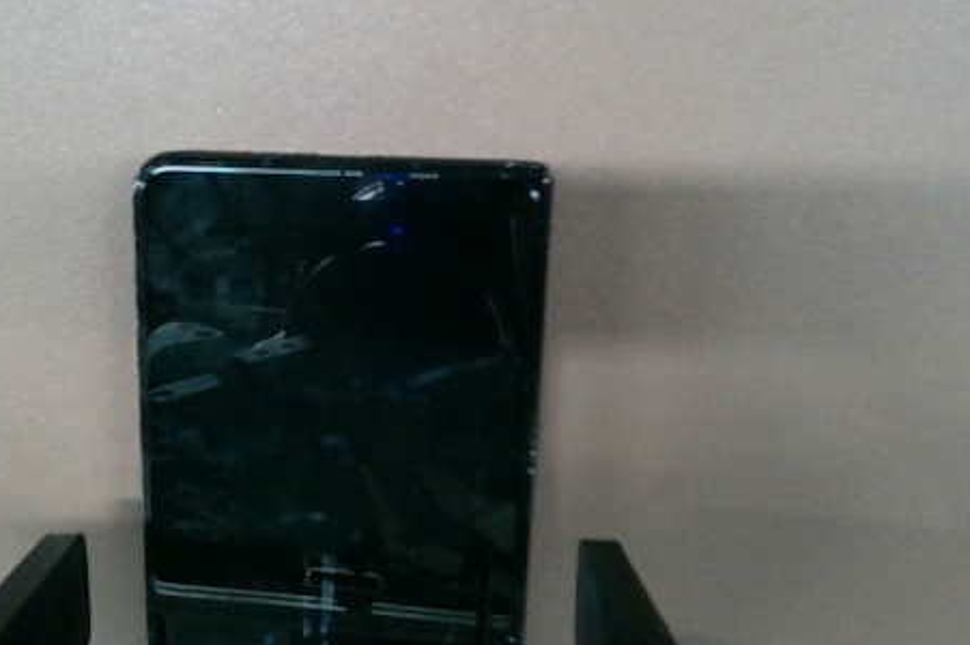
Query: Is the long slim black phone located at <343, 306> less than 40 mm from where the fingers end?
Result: No.
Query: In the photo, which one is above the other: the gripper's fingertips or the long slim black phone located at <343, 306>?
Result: The long slim black phone located at <343, 306>.
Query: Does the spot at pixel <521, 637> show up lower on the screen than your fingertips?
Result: Yes.
